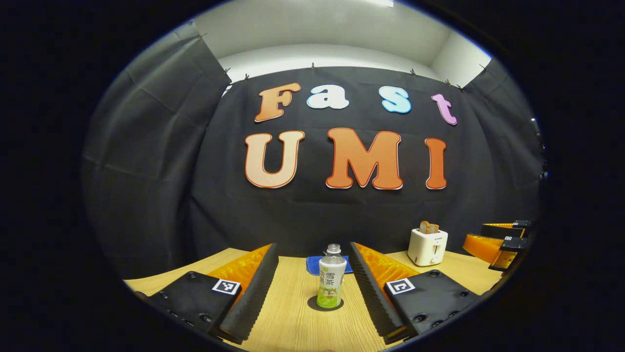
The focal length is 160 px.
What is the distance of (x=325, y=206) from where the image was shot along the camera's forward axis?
25.65 inches

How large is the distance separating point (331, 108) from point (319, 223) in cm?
68.3

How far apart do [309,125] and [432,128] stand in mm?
722

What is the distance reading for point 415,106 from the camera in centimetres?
70.5

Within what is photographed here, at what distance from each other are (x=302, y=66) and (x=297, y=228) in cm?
141.9

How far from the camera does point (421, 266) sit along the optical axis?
0.415 meters

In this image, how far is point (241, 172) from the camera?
28.98 inches

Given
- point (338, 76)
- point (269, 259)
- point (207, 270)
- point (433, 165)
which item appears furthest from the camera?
point (338, 76)

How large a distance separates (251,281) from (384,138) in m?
0.772

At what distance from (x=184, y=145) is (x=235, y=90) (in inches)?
30.73

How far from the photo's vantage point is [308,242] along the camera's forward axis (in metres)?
0.644

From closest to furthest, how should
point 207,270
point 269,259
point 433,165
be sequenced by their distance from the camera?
point 269,259 → point 207,270 → point 433,165

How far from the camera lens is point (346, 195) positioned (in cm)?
64.8

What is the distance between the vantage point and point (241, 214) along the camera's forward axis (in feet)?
2.242

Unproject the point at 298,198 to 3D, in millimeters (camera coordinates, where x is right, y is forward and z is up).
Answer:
(-58, 668, -96)

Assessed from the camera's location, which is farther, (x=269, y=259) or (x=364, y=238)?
(x=364, y=238)

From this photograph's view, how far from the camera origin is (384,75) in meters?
0.815

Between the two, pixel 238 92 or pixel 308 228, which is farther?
pixel 238 92

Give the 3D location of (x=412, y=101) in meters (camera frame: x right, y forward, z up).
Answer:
(0.629, 0.716, 0.547)

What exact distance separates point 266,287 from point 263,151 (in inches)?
28.99

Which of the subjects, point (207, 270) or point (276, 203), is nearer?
point (207, 270)

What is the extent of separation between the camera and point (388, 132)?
2.220 ft

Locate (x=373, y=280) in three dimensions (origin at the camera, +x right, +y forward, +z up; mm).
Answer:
(40, 76, -75)
